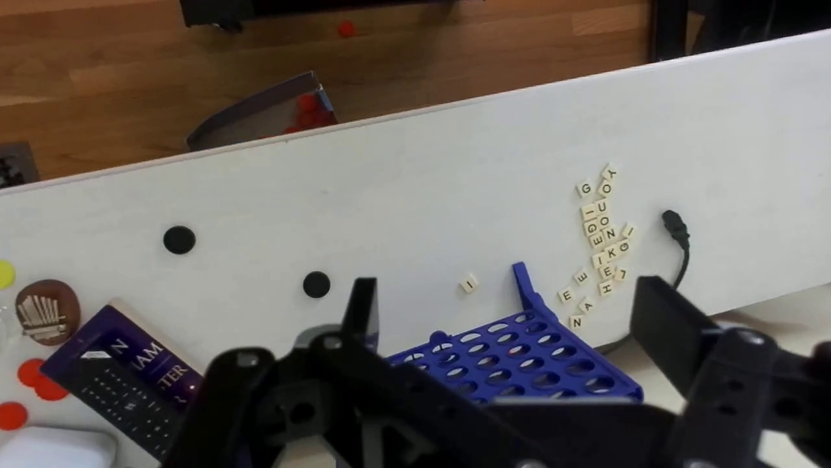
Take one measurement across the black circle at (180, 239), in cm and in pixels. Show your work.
Physical span ≈ 3.3 cm
Opposite edges: (164, 245), (194, 235)
Span in pixels = √((194 − 164)² + (245 − 235)²) = 32 px
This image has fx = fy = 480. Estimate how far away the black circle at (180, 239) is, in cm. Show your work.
Distance from the camera = focal length × physical span / span in pixels = 480 × 3.3 / 32 = 49.5 cm
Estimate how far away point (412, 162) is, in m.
0.567
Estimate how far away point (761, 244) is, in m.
0.688
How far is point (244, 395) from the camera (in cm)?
9.7
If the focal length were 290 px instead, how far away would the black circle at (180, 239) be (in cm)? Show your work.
Distance from the camera = focal length × physical span / span in pixels = 290 × 3.3 / 32 = 29.9 cm
